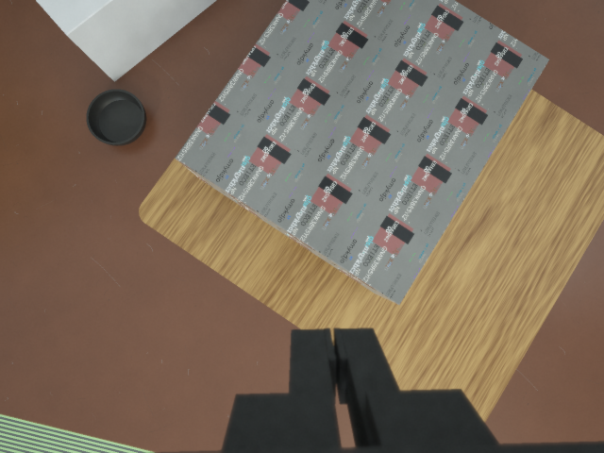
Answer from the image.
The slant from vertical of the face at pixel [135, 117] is 90 degrees.
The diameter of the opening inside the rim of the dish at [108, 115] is 2in.
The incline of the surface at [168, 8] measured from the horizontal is 90 degrees.
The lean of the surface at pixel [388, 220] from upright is 90 degrees.
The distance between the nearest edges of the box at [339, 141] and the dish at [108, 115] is 3in.
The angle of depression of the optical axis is 85 degrees.
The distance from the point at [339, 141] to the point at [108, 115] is 10in.
